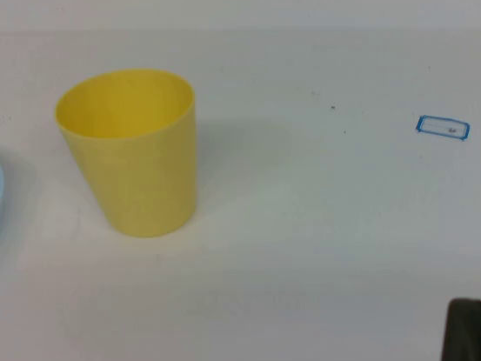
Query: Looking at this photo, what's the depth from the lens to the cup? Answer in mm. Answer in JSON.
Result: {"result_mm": 270}
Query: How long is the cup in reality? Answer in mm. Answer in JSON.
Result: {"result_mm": 102}
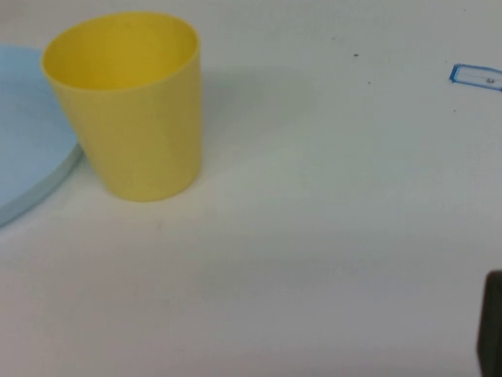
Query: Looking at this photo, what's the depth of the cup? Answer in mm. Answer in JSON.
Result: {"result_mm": 271}
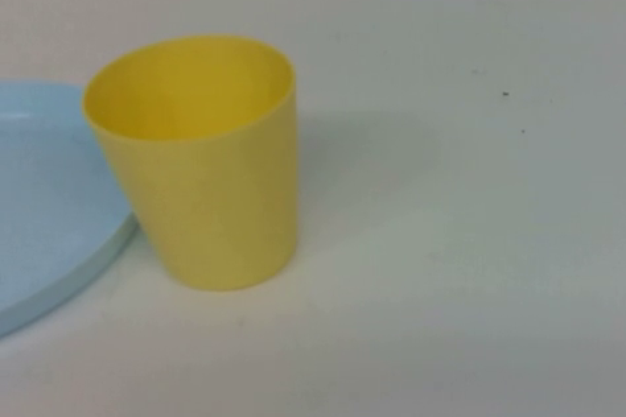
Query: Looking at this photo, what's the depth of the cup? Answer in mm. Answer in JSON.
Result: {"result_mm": 270}
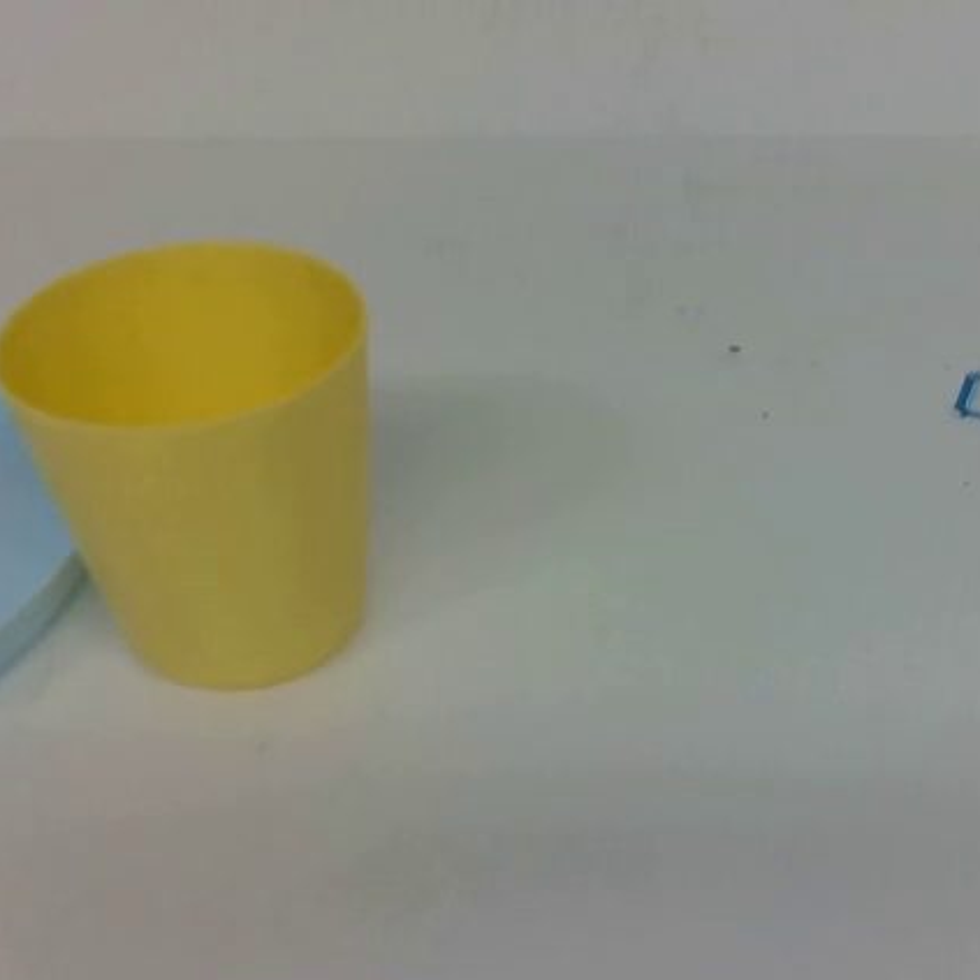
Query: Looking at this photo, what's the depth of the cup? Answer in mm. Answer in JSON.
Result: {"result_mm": 269}
